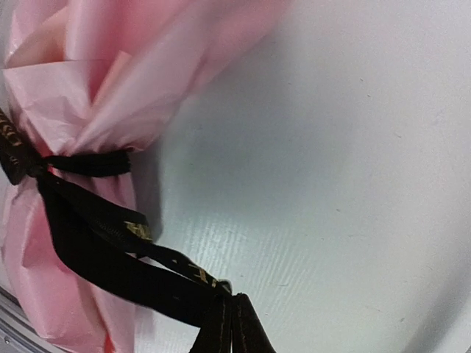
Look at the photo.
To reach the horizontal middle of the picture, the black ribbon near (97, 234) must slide right.
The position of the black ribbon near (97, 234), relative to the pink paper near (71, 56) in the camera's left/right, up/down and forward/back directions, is 2 cm to the right, 9 cm down and 0 cm back.
